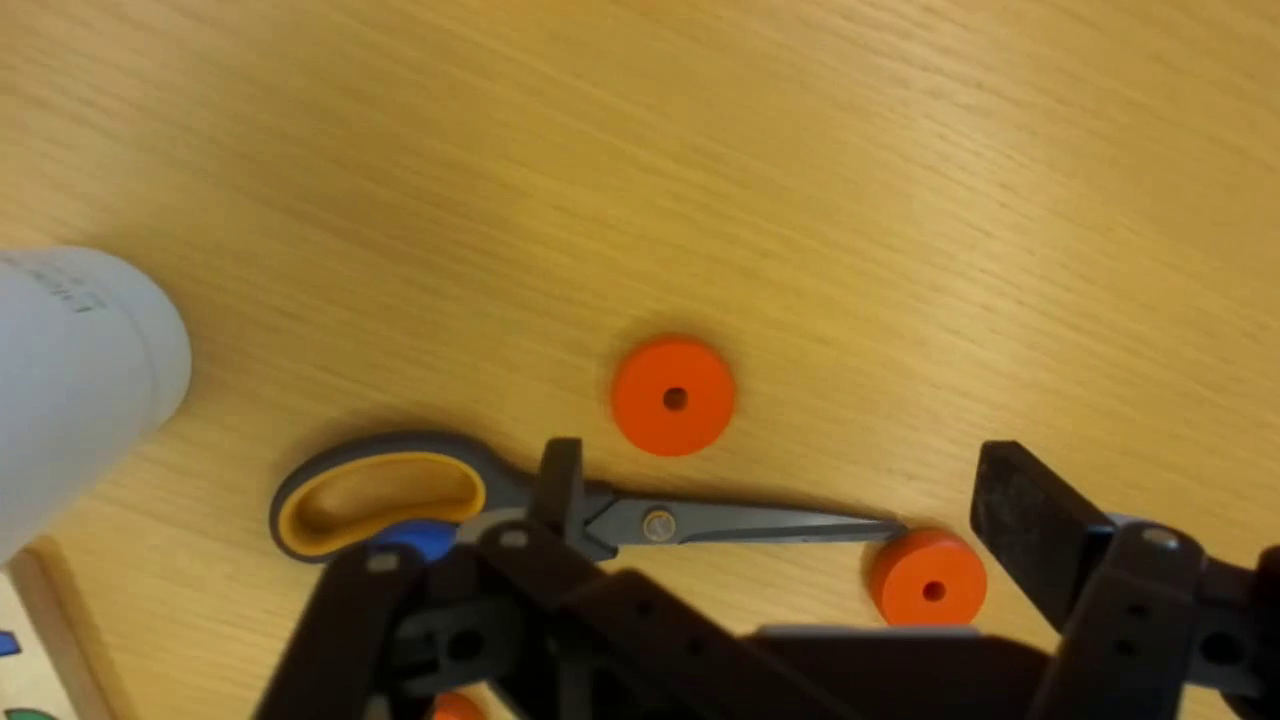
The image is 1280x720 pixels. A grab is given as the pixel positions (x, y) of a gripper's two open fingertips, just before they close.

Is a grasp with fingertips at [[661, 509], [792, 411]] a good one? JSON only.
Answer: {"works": false, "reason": "misses"}

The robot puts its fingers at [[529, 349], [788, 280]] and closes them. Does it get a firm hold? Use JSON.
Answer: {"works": false, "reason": "slips"}

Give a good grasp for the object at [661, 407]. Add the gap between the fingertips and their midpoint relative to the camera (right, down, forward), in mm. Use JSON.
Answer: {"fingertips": [[582, 416], [765, 366]], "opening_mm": 57, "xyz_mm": [9, 8, 222]}

